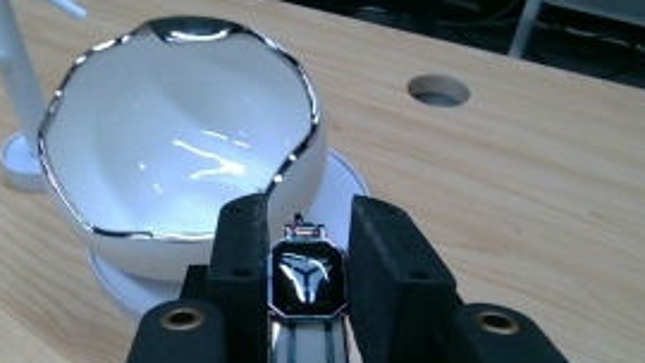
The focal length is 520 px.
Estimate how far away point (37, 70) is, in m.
0.456
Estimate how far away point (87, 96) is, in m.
0.269
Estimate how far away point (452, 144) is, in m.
0.369
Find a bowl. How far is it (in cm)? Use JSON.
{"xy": [180, 130], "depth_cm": 29.9}
